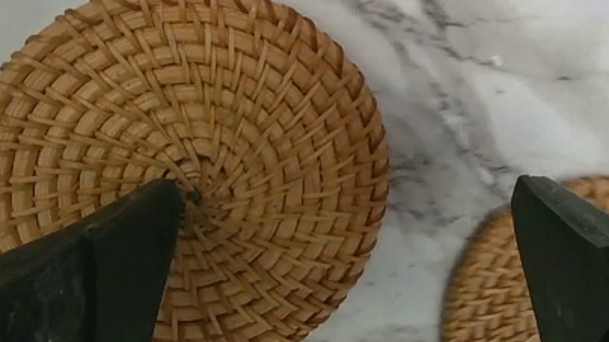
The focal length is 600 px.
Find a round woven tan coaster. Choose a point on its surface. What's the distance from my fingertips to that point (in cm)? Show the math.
Where the fingertips would meet: pixel (344, 187), depth ≈ 14.9 cm
Round woven tan coaster: pixel (207, 88), depth ≈ 15.0 cm
Ahead = object depth - fingertip depth = 15.0 - 14.9 = 0.1 cm
Right of the fingertips ≈ -3.5 cm
Down from the fingertips ≈ -2.5 cm
Total distance = √(ahead² + right² + down²) = √(0.1² + (-3.5)² + (-2.5)²) = 4.3 cm
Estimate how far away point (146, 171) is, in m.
0.150
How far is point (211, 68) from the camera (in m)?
0.149
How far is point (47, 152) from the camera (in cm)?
14.3
